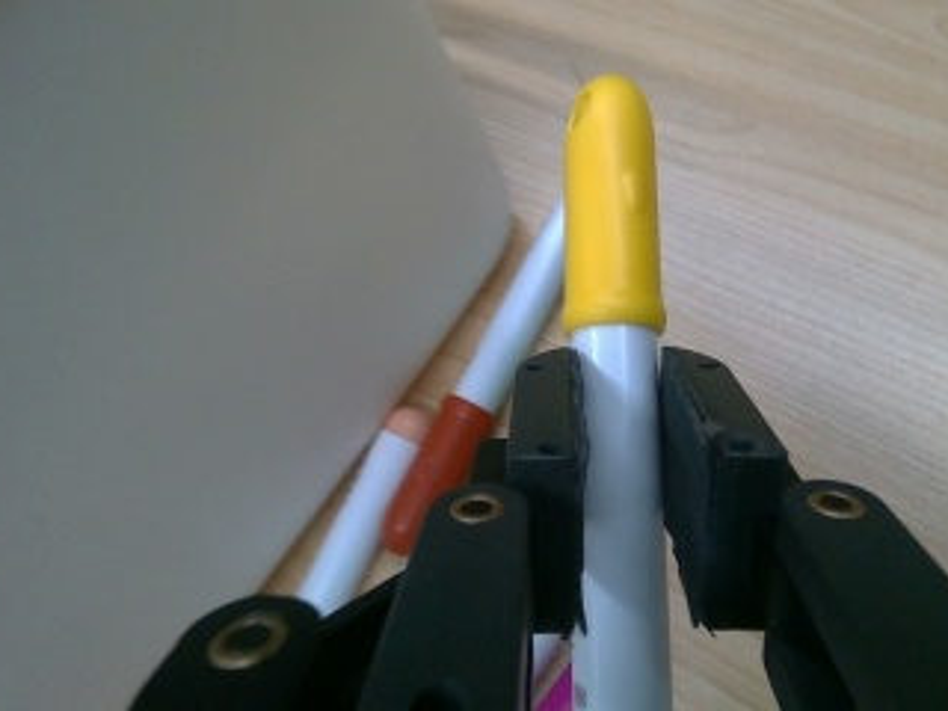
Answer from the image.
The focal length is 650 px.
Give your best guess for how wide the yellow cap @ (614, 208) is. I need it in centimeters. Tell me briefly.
The estimated width of the yellow cap @ (614, 208) is 1.5 centimeters.
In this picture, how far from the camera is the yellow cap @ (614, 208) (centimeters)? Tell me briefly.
From where the picture was taken, the yellow cap @ (614, 208) is about 10.0 centimeters away.
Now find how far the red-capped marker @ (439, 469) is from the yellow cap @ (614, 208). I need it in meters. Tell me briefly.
The distance from the yellow cap @ (614, 208) to the red-capped marker @ (439, 469) is 0.106 meters.
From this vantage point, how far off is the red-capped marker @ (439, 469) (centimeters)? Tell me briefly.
Relative to the camera, the red-capped marker @ (439, 469) sits at a depth of 18.1 centimeters.
